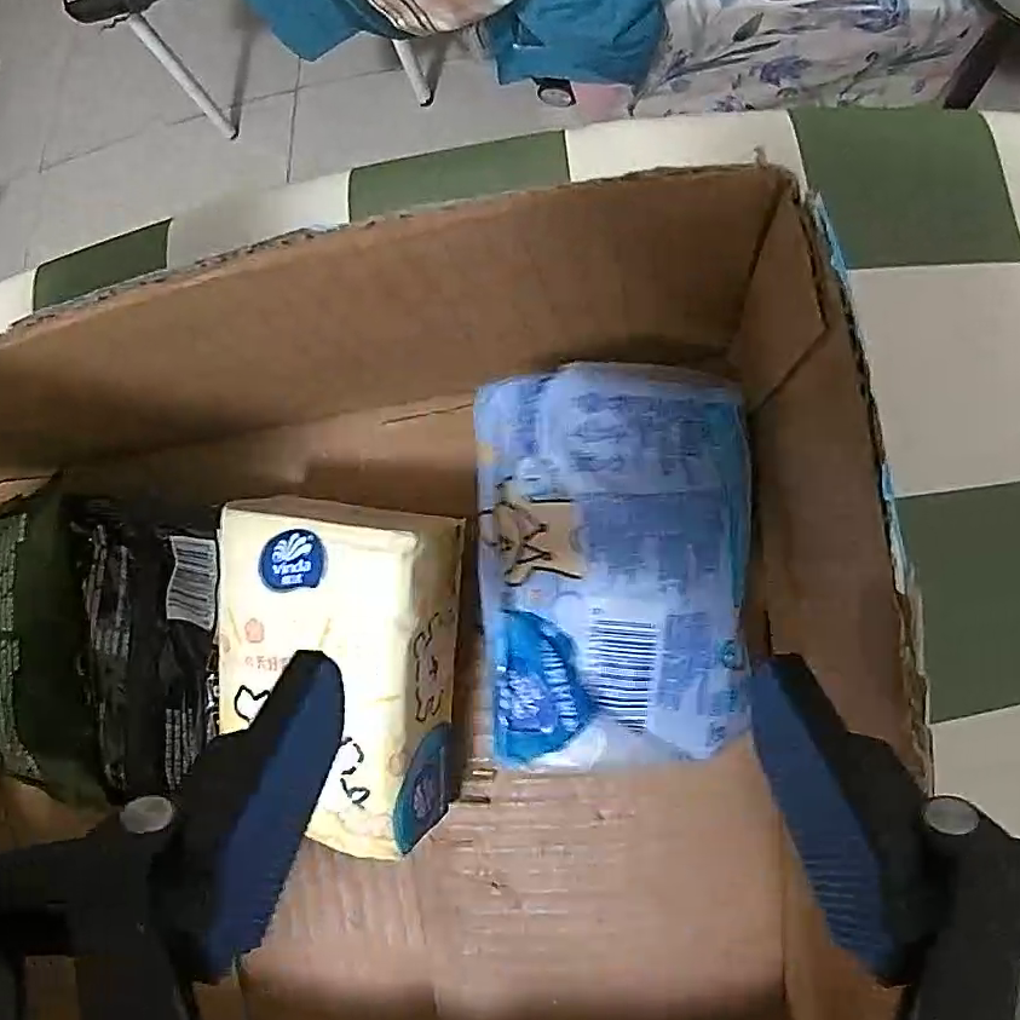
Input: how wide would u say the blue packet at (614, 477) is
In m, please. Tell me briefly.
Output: Edge to edge, the blue packet at (614, 477) spans 0.066 metres.
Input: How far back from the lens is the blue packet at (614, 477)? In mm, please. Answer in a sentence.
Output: Measured from the camera, the blue packet at (614, 477) is 178 millimetres away.
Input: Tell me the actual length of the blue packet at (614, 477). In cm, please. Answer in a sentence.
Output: End to end, the blue packet at (614, 477) spans about 9.9 centimetres.
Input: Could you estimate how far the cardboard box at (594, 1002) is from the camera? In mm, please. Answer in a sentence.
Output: The camera sees the cardboard box at (594, 1002) at a depth of 205 millimetres.
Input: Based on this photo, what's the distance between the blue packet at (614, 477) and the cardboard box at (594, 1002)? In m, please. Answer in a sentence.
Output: The blue packet at (614, 477) and the cardboard box at (594, 1002) sit about 0.179 metres from each other.
